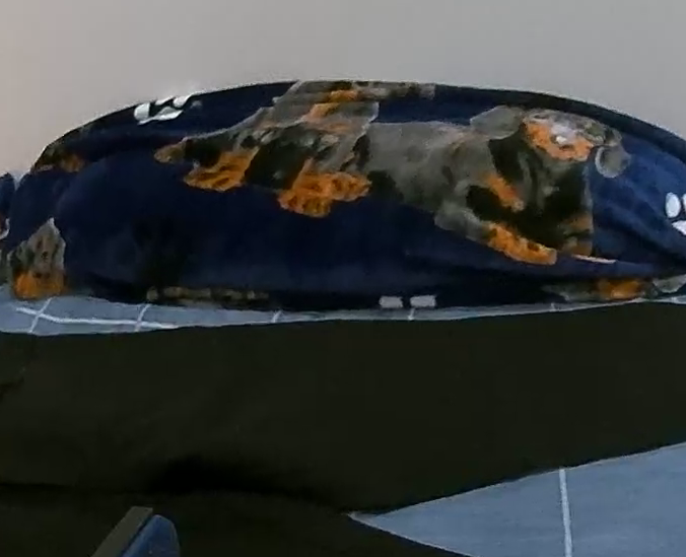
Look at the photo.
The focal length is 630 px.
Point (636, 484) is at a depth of 33.8 centimeters.
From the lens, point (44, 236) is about 60.4 centimeters away.
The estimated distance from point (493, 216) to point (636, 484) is 25.3 centimeters.
